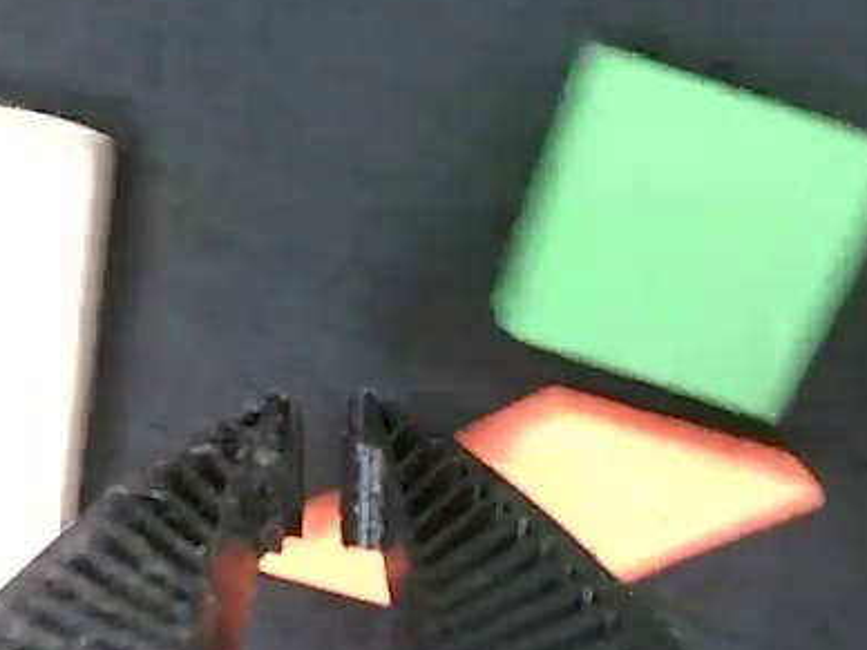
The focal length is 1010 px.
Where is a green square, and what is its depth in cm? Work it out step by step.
Location: (702, 217)
Endpoints: (651, 379), (747, 91)
Apparent span = √((747 - 651)² + (379 - 91)²) = 304 px
Real span ≈ 3.7 cm
Depth = focal length · real span / apparent span = 1010 · 3.7 / 304 = 12.3 cm
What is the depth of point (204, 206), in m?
0.13
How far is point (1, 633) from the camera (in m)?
0.09
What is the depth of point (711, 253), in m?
0.12
